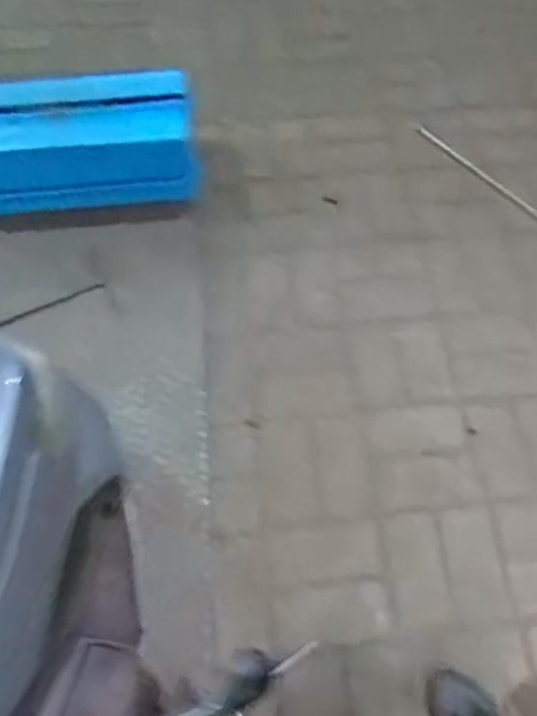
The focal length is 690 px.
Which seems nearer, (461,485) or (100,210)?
(461,485)

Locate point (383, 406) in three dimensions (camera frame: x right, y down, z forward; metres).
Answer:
(0.240, 0.101, 1.432)

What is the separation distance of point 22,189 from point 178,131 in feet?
1.247

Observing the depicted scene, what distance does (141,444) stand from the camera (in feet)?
4.296

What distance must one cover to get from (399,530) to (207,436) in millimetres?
406

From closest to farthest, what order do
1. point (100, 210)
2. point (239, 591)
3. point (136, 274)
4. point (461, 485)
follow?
point (239, 591) → point (461, 485) → point (136, 274) → point (100, 210)

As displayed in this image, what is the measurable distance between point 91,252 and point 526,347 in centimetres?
99.0

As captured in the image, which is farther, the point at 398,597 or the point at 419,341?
the point at 419,341

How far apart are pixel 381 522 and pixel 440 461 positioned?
16.7 cm

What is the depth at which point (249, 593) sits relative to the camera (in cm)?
120.6

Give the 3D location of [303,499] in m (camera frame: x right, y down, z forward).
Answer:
(0.066, 0.261, 1.297)

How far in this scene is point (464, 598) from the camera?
4.155 feet

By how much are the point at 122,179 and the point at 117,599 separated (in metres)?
1.087

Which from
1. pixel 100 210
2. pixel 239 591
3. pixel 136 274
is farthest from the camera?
pixel 100 210

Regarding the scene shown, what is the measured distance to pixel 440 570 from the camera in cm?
128.5

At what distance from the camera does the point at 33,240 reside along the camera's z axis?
5.222 feet

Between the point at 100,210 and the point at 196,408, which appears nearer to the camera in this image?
the point at 196,408

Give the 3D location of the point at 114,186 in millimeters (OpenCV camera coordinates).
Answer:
(-354, -394, 1596)

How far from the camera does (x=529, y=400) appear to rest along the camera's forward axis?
4.420 feet

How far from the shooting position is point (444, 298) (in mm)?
1513

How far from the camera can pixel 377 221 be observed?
156.3 centimetres

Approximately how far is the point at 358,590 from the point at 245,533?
0.227 meters

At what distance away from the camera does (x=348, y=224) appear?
1589 millimetres
